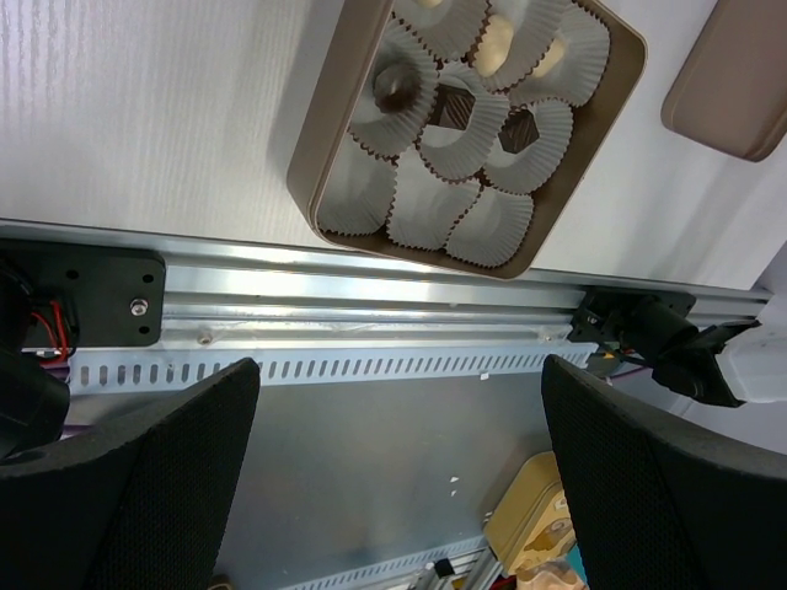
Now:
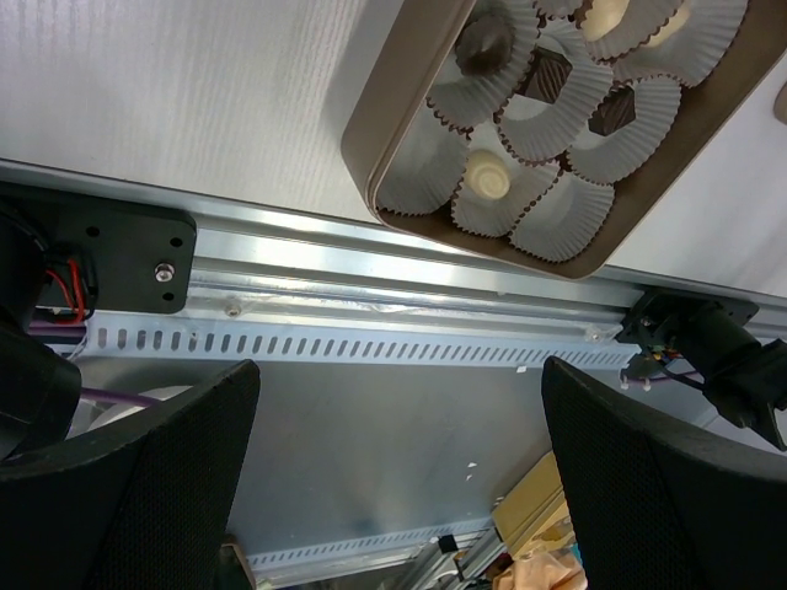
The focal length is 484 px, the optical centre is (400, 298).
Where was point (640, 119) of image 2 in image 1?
[543, 137]
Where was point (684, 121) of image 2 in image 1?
[579, 135]
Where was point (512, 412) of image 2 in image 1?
[483, 421]
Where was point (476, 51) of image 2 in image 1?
[389, 92]
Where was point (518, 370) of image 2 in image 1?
[481, 378]
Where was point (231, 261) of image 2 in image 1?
[199, 293]
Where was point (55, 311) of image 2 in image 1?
[40, 353]
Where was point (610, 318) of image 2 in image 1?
[559, 320]
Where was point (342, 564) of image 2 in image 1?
out of view
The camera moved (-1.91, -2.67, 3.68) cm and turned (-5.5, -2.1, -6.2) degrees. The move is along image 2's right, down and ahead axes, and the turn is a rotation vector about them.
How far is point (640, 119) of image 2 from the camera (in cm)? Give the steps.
Same point in image 1: (543, 137)
Lens distortion: small
Corrected for the turn = (543, 137) rotated by (5.5, 2.1, 6.2) degrees = (588, 100)
Parallax in x = 588 - 640 = -52 px
Pixels from centre = 588 - 400 = 188 px
Depth = (focal length * move right - pixels from centre * move ahead) / parallax = (484 * (-1.91) - 188 * 3.68) / (-52) = (-924.44 - 691.84) / (-52) = -1616.28 / (-52) = 31.1 cm
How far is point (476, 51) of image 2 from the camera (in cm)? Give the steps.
Same point in image 1: (389, 92)
Lens distortion: small
Corrected for the turn = (389, 92) rotated by (5.5, 2.1, 6.2) degrees = (433, 36)
Parallax in x = 433 - 476 = -43 px
Pixels from centre = 433 - 400 = 33 px
Depth = (focal length * move right - pixels from centre * move ahead) / parallax = (484 * (-1.91) - 33 * 3.68) / (-43) = (-924.44 - 121.44) / (-43) = -1045.88 / (-43) = 24.3 cm
